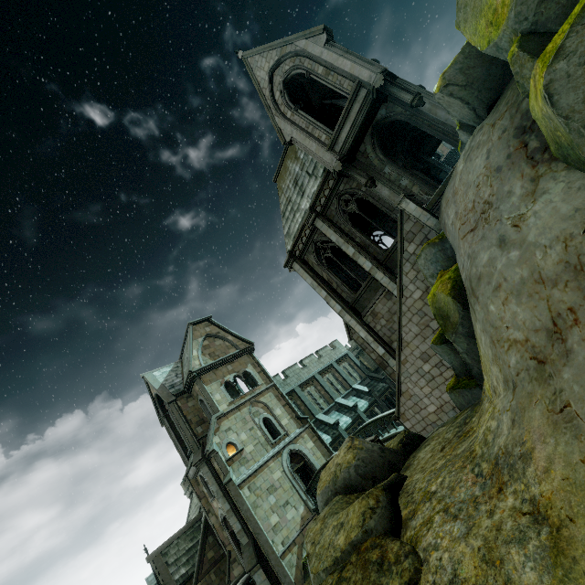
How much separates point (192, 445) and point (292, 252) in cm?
1652

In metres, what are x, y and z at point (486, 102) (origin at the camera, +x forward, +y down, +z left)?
(7.39, -4.79, -4.91)

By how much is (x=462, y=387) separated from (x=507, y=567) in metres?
5.68

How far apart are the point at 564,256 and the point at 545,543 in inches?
146

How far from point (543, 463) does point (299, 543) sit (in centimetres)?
2012

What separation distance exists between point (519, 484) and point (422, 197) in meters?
12.4

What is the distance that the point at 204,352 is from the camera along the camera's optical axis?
2575cm

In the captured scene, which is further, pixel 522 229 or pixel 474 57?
pixel 474 57

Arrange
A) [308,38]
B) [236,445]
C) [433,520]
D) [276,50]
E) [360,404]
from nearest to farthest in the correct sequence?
[433,520], [308,38], [276,50], [236,445], [360,404]

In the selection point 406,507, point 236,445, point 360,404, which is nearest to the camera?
point 406,507

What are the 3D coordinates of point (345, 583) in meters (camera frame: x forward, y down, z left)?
(4.94, 4.92, -0.90)

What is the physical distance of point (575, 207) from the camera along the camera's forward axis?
4426 millimetres

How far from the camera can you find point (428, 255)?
10.0m

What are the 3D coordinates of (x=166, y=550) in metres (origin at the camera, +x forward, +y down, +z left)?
(24.55, 21.67, 10.55)

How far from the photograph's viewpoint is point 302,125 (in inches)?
627

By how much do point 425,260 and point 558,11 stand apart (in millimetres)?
6344

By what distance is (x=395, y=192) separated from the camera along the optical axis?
46.3ft

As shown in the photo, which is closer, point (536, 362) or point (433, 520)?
point (536, 362)

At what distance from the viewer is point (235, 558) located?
21.2m

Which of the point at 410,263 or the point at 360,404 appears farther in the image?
the point at 360,404

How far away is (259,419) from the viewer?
23.4 m

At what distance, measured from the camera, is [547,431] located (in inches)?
148

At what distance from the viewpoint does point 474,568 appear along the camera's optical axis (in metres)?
3.52
